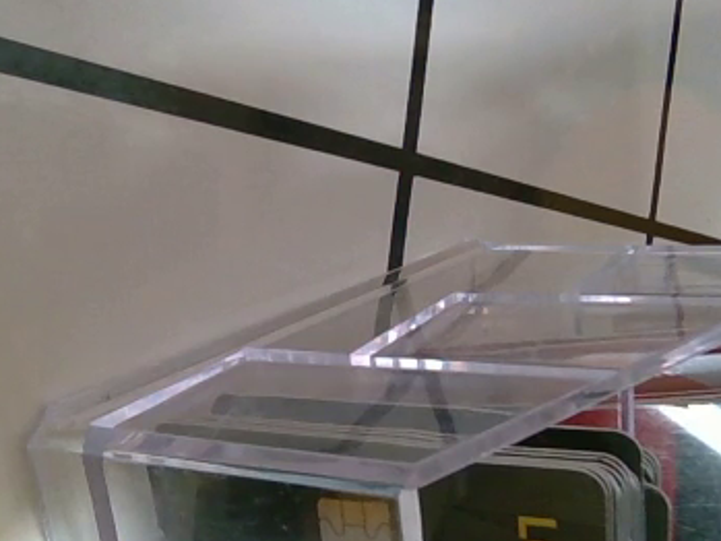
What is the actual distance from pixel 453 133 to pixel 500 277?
2.8cm

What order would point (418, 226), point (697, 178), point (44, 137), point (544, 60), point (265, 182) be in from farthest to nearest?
point (697, 178) → point (544, 60) → point (418, 226) → point (265, 182) → point (44, 137)

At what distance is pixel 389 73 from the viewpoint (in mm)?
141

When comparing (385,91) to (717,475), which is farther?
(385,91)

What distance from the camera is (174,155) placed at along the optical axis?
110mm

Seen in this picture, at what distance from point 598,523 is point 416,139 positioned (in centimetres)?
7.5

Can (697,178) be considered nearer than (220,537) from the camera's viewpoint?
No

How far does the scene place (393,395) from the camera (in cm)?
10.5

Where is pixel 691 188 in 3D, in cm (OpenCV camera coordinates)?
(9.1, -2.2, 23.7)

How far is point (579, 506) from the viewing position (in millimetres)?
97

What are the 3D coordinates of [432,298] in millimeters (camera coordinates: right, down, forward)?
(12, 5, 143)

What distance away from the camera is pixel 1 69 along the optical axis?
0.091 m

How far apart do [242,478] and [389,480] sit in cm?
1.9

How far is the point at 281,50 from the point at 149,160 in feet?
0.095

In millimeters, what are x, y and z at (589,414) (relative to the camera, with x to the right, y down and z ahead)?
(29, 19, 108)

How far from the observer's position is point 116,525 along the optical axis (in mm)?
102

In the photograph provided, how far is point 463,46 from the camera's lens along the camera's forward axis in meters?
0.155

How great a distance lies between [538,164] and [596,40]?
0.036m

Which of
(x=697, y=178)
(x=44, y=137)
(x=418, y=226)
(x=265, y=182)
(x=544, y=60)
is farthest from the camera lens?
(x=697, y=178)

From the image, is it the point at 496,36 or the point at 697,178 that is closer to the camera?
the point at 496,36

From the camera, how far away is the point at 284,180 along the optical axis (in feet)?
0.410

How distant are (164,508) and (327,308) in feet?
0.150

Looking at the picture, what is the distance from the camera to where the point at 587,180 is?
0.635 ft
